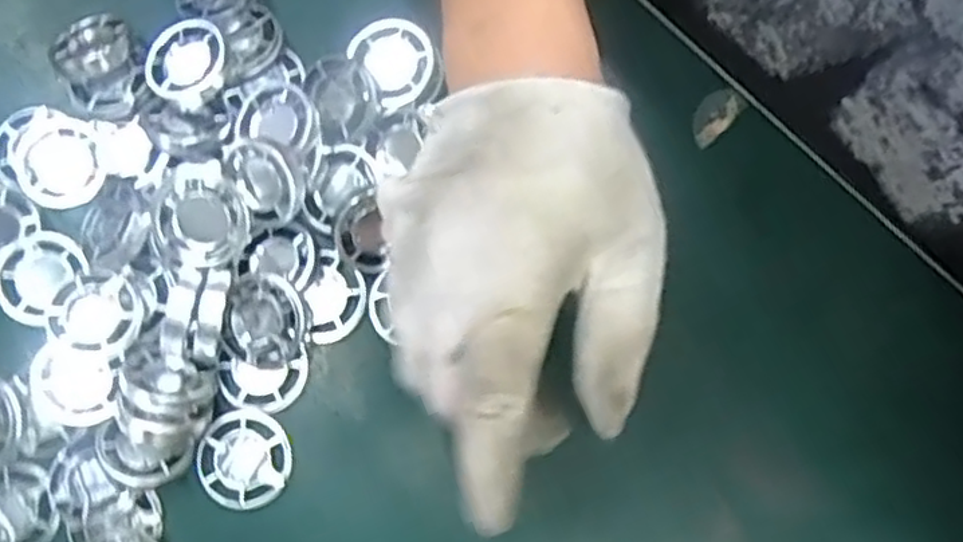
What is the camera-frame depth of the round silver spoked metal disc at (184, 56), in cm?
37.7
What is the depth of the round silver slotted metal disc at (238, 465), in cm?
35.8
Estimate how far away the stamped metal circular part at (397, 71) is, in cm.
37.6
